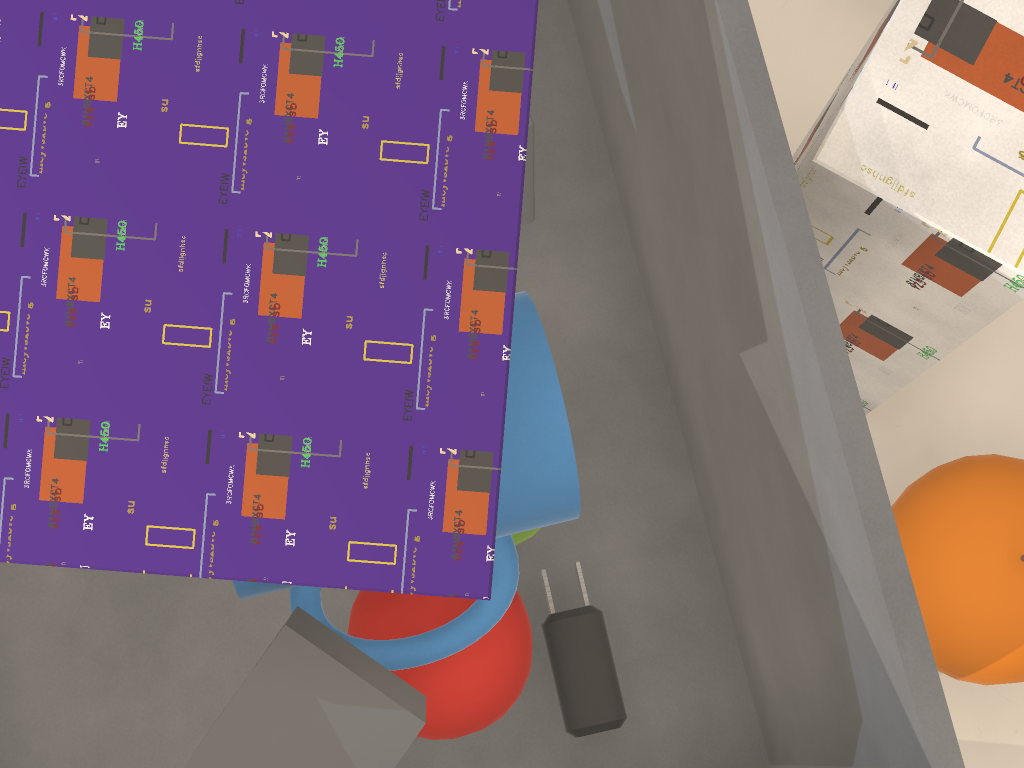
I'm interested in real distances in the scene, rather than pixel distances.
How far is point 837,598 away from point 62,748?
0.30 meters

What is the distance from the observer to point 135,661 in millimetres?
688

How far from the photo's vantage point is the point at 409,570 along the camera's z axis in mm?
496

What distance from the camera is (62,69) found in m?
0.50

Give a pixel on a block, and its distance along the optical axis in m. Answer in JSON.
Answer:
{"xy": [314, 708], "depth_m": 0.550}

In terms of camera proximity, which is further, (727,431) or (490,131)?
(727,431)

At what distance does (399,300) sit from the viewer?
19.57 inches

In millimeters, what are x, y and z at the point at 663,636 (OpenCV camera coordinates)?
(56, 93, 701)

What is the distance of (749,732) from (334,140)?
12.01 inches

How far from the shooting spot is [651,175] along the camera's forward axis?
661 millimetres

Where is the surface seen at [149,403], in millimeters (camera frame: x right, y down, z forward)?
(-94, 5, 495)

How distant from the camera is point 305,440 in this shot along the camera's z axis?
496 mm

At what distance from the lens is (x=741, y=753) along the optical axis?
0.69 meters

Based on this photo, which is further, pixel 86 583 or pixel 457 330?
pixel 86 583

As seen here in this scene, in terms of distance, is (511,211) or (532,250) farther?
(532,250)

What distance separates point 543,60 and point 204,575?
31.5cm

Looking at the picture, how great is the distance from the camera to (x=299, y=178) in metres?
0.50

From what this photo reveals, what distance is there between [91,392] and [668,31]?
211 millimetres
